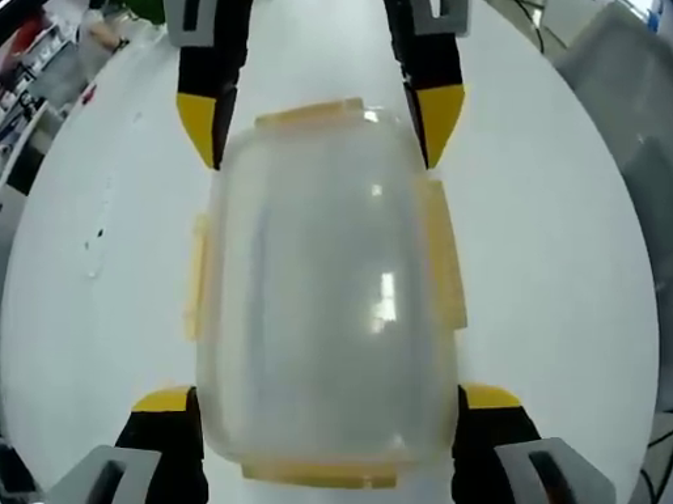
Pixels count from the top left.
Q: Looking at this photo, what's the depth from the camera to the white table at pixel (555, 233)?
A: Looks like 6.6 in.
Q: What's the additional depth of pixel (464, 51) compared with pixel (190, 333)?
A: It's 2.4 in deeper.
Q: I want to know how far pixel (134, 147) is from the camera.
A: Depth: 11.5 in.
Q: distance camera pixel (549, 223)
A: The depth is 6.7 in.
